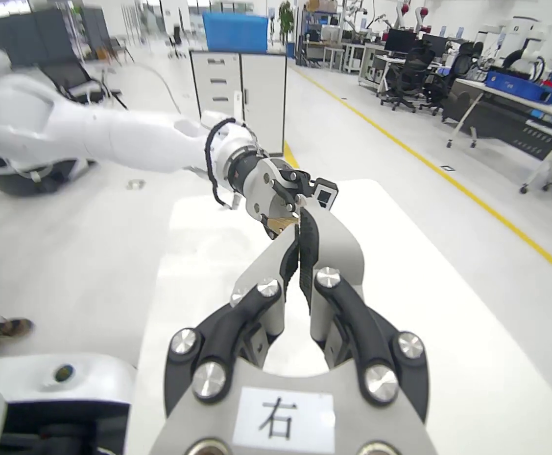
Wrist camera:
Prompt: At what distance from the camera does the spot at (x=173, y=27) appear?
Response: 509.9cm.

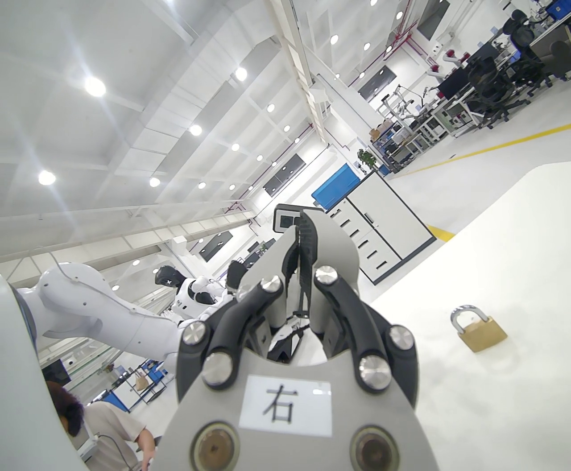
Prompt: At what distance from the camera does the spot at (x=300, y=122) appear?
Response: 701.5cm.

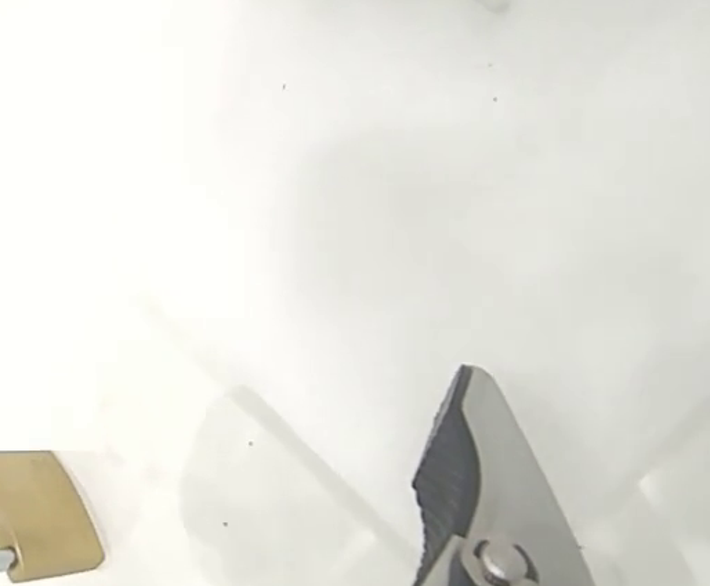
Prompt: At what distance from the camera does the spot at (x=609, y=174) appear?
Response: 15.0cm.

